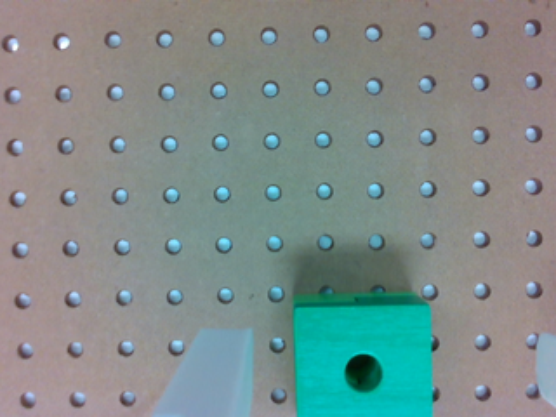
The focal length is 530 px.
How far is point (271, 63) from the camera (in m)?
0.259
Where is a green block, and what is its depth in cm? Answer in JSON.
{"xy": [364, 355], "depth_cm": 25.7}
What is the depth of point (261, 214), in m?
0.263
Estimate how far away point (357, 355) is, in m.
0.259
